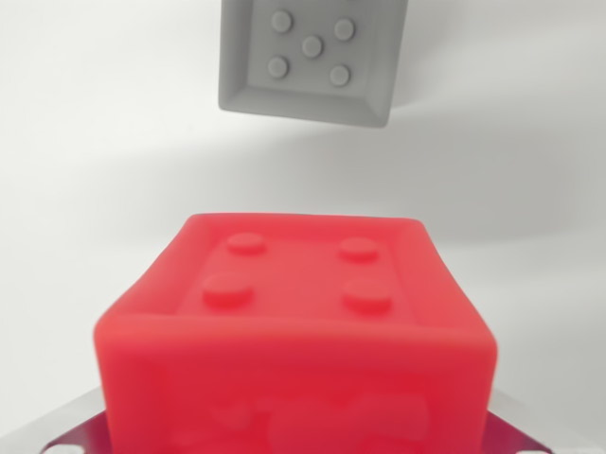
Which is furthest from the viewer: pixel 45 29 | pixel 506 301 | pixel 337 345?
pixel 506 301

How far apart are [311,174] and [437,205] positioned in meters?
0.060

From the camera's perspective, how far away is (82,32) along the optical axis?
0.649ft

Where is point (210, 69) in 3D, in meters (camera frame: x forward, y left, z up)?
(0.202, 0.042, 0.067)

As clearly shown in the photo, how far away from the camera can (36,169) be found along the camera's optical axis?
21.4cm

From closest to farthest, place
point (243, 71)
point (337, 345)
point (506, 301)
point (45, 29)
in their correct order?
point (337, 345), point (243, 71), point (45, 29), point (506, 301)

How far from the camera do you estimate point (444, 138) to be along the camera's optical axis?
0.210 m

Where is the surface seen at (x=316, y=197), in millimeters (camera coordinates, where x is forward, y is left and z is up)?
(218, -3, 14)

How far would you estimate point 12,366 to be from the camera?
0.801 ft

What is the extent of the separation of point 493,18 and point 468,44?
14 mm

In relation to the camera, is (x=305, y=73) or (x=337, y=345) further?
(x=305, y=73)

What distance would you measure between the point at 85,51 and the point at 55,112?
2.9cm

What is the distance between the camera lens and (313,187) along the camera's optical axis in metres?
0.216

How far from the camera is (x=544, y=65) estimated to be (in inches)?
7.91

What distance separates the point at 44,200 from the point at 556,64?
0.230m

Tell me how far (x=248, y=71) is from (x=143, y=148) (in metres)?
0.082

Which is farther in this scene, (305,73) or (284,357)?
(305,73)

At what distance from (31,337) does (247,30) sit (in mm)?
189

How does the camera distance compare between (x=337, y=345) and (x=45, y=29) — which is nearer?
(x=337, y=345)

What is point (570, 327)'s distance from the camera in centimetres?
23.7

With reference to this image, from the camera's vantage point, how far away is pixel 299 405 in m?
0.071

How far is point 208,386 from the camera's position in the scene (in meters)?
0.069

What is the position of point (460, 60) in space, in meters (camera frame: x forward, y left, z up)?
(0.200, -0.062, 0.070)
